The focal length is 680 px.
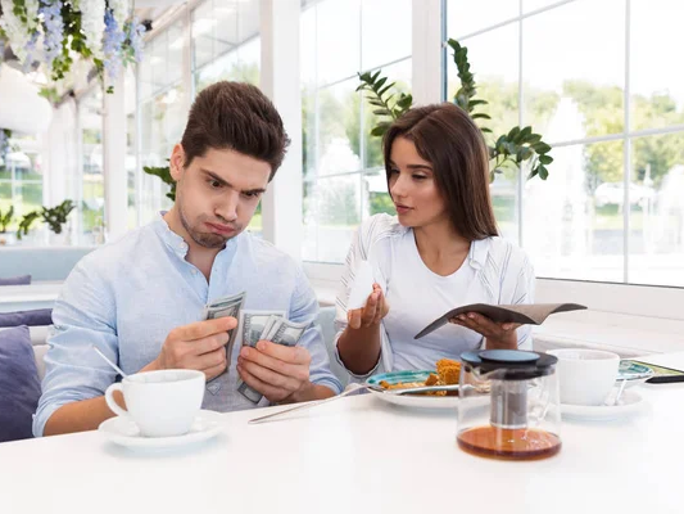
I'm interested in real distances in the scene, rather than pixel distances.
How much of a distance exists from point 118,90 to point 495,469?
23.9ft

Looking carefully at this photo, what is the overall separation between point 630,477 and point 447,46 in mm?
2457

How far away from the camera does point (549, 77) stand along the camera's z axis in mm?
2514

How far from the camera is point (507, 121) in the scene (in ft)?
8.93

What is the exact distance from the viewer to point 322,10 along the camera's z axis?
13.3 ft

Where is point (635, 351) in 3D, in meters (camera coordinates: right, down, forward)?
(0.77, 0.25, 1.78)

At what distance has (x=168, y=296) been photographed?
1.53 m

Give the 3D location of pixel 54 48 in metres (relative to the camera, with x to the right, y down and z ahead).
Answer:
(-1.26, -0.91, 2.96)

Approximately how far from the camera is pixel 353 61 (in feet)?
12.3

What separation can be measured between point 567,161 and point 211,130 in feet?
4.80

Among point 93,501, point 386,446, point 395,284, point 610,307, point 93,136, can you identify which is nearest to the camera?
point 93,501

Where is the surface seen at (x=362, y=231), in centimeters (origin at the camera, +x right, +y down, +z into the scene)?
(6, -8, 209)

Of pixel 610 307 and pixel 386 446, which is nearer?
pixel 386 446

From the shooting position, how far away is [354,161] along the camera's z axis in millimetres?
3794

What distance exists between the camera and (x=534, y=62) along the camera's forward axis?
8.45ft

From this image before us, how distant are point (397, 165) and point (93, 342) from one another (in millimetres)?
1026

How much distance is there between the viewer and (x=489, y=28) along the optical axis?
2.77m

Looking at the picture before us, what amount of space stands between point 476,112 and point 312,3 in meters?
1.74

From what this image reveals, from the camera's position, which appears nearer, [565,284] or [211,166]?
[211,166]

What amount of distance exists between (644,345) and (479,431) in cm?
115

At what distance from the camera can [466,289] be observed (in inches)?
72.9

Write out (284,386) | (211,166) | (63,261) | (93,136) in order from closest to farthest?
(284,386), (211,166), (63,261), (93,136)

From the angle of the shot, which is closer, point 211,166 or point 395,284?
point 211,166
